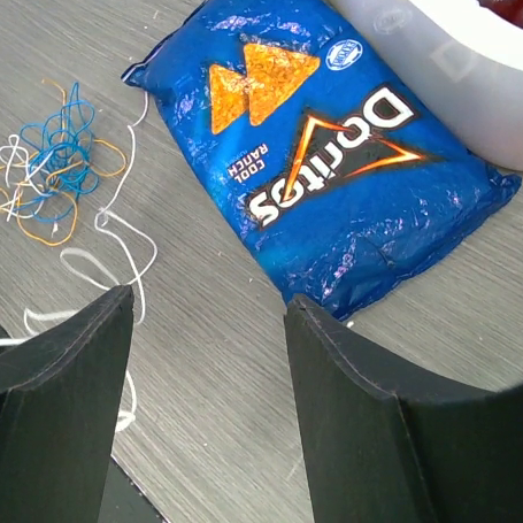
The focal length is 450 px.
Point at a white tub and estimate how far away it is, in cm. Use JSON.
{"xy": [501, 85], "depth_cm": 22.5}
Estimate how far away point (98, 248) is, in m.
0.401
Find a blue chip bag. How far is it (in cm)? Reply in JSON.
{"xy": [343, 184], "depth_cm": 31.2}
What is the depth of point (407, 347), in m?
0.300
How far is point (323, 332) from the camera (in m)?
0.105
